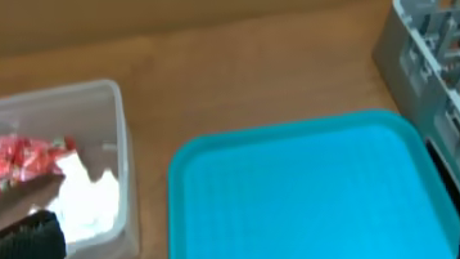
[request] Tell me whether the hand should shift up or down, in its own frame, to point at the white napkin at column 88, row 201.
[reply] down
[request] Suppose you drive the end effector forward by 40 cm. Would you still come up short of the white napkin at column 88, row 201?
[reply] no
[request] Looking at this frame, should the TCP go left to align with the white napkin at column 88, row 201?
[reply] yes
